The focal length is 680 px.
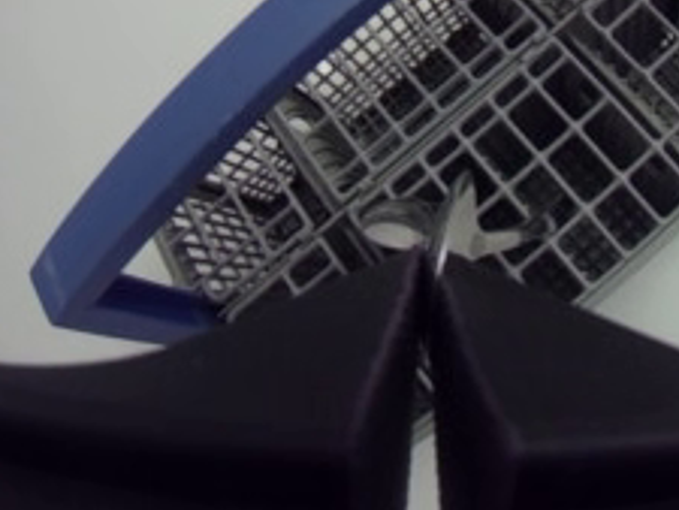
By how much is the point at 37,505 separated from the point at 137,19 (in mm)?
431

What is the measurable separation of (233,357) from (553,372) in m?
0.029

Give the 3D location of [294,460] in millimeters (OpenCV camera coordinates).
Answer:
(-3, 13, 41)

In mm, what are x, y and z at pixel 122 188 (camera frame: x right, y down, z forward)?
(-46, -12, 141)

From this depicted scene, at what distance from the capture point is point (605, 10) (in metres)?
0.197

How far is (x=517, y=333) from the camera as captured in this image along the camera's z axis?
0.235 feet

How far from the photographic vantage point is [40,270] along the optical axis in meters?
0.155

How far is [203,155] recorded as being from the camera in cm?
13.4

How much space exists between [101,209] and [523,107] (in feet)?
0.427

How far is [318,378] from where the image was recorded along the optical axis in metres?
0.058

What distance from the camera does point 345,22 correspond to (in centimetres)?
12.3

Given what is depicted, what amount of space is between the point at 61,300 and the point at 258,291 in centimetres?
8.5

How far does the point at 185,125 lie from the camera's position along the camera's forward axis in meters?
0.133

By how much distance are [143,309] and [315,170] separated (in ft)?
0.242

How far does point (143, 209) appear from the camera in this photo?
0.454 feet

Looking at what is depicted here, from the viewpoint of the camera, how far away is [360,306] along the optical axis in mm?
84

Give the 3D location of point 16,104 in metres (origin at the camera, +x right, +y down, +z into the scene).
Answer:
(-0.243, -0.099, 0.461)

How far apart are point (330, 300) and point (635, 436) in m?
0.051
